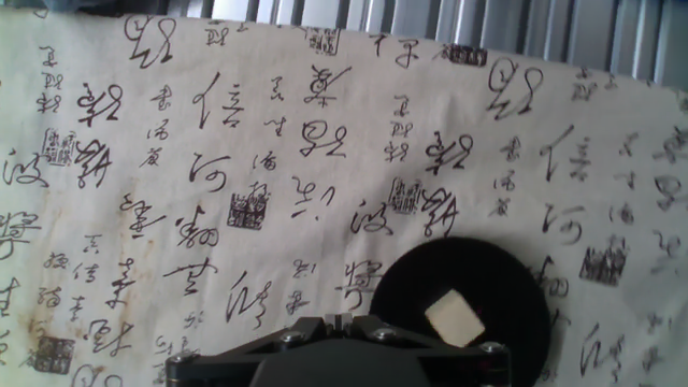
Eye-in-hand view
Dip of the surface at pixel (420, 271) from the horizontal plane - 3°
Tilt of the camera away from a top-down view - 2°
